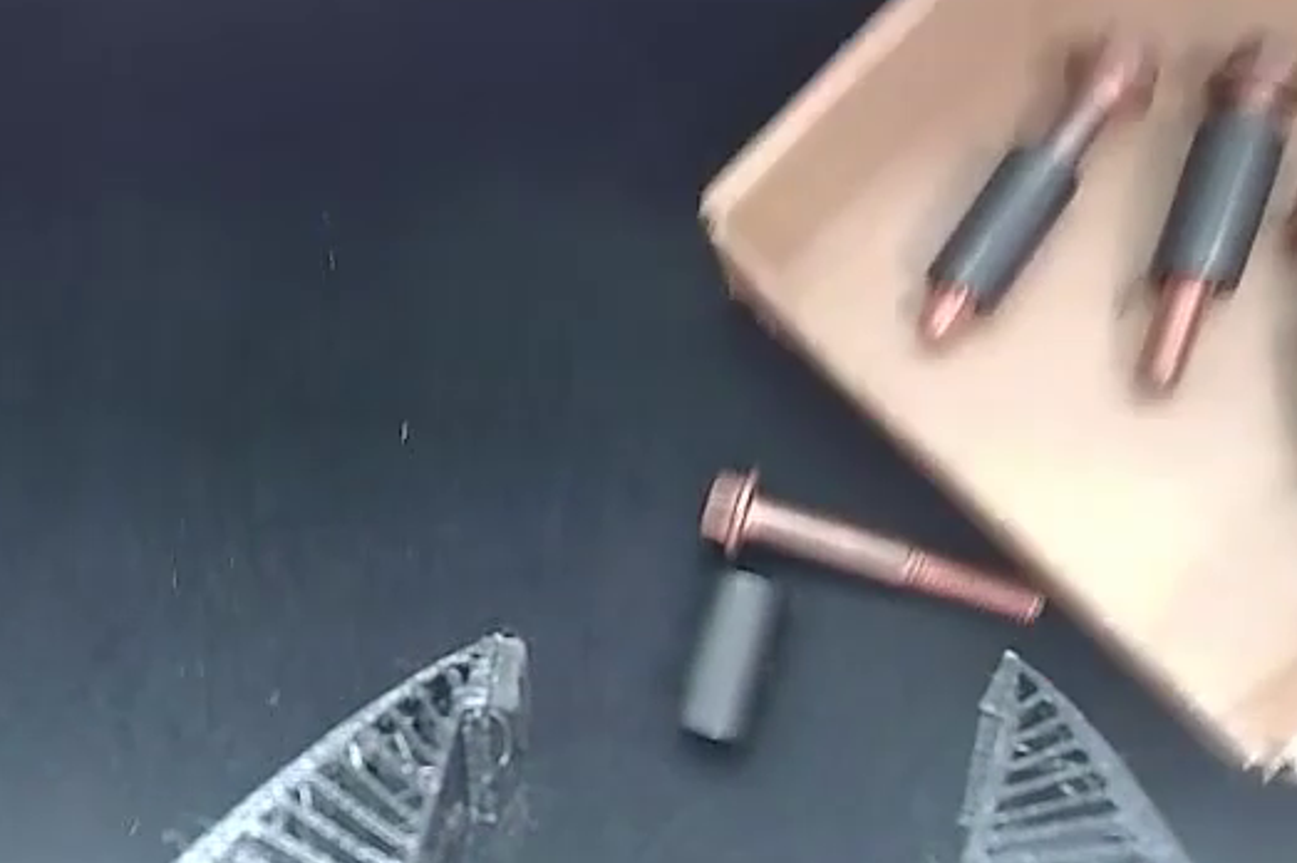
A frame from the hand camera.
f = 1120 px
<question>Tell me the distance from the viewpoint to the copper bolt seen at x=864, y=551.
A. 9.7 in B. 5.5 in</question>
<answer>A.</answer>
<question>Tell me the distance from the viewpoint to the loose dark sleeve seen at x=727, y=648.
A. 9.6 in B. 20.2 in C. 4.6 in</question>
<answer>A.</answer>
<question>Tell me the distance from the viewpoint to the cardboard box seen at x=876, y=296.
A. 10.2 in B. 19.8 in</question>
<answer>A.</answer>
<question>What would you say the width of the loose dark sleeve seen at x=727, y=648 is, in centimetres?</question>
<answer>1.4 cm</answer>
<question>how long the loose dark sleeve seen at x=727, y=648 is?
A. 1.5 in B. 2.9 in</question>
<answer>A.</answer>
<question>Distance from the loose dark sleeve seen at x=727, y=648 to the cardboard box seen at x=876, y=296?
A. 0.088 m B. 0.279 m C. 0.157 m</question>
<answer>A.</answer>
